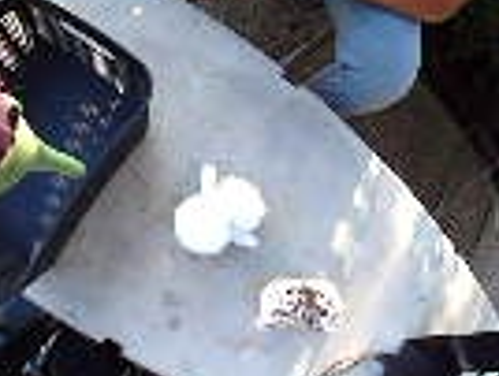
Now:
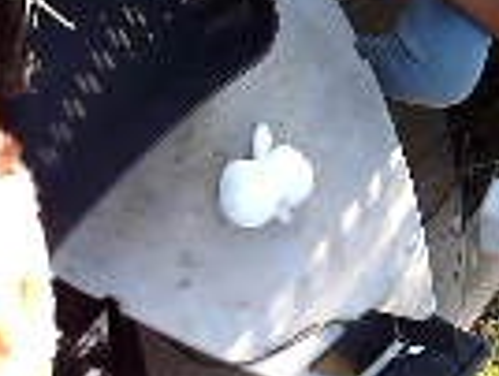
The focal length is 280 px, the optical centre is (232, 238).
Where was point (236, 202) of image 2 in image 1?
[185, 234]
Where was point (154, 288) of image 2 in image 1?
[147, 330]
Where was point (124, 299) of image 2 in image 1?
[124, 344]
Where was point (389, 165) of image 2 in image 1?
[368, 176]
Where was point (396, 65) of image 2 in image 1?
[341, 81]
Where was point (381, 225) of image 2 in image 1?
[385, 238]
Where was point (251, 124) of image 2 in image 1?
[199, 166]
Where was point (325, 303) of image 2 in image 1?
[345, 334]
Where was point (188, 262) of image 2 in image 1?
[172, 301]
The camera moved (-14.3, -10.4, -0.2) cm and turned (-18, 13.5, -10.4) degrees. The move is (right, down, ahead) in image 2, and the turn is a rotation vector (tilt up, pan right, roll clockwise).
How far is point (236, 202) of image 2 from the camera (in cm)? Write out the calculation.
Same point in image 1: (185, 234)
Lens distortion: small
Without the rotation = (185, 234) rotated by (18, -13.5, 10.4) degrees = (118, 122)
Parallax in x = 118 - 236 = -118 px
Pixels from centre = 118 - 232 = -114 px
Depth = (focal length · move right - pixels from centre · move ahead) / parallax = (280 · (-14.3) - (-114) · (-0.2)) / (-118) = (-4004 - 22.8) / (-118) = -4026.8 / (-118) = 34.1 cm
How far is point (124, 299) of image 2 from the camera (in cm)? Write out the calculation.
Same point in image 1: (124, 344)
Lens distortion: too large to triangulate
Depth ≈ 42.4 cm
